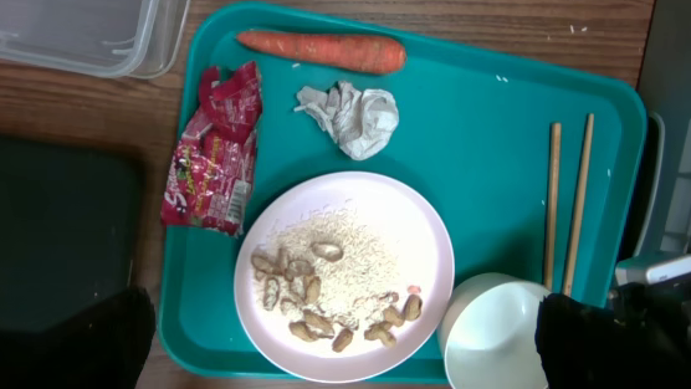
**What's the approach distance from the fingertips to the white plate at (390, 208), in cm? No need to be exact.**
22

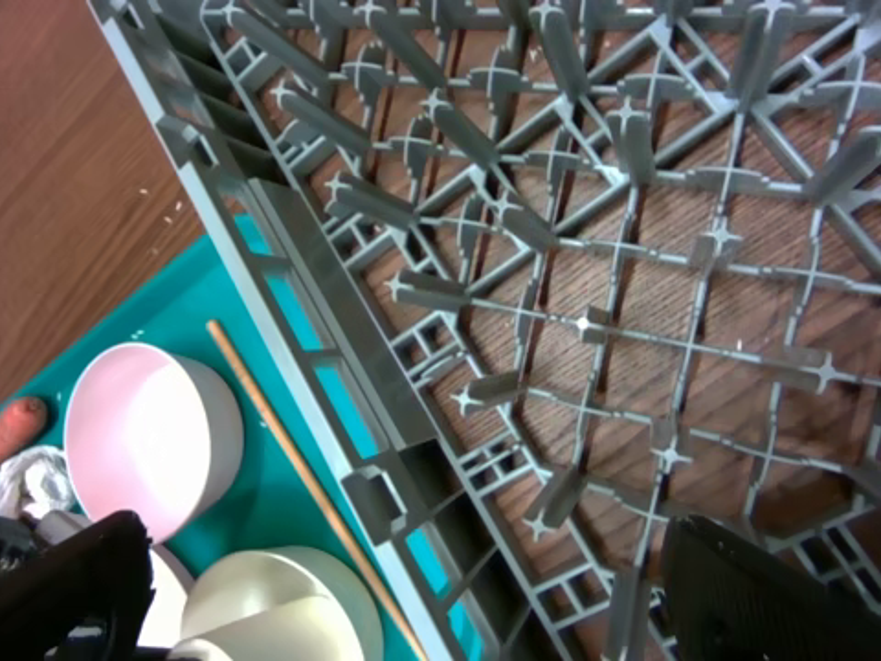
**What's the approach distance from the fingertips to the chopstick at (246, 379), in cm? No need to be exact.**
25

